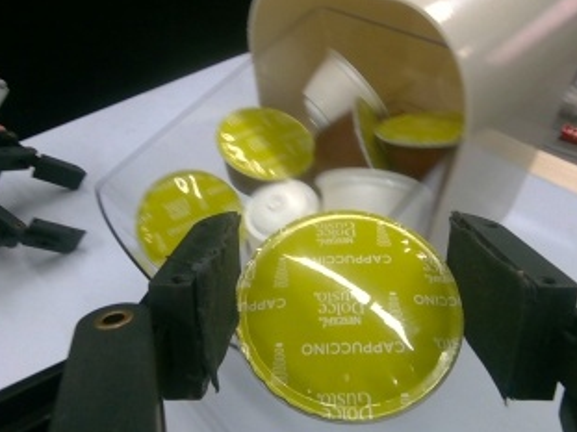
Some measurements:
Q1. Could you estimate how far the holder at (x=474, y=47) is from the camera? Reply in plain English.
A1. The scene depth at the holder at (x=474, y=47) is 142 millimeters.

Q2. Let me know the depth of the yellow-lidded Cappuccino capsule at (x=351, y=316). Reply in plain English.
A2. The distance between the lens and the yellow-lidded Cappuccino capsule at (x=351, y=316) is 88 millimeters.

Q3. Of the two, the spot at pixel (x=253, y=26) and the spot at pixel (x=449, y=416), which is closest to the camera? Reply in plain English.
A3. Of the spot at pixel (x=253, y=26) and the spot at pixel (x=449, y=416), the camera is closer to the spot at pixel (x=253, y=26).

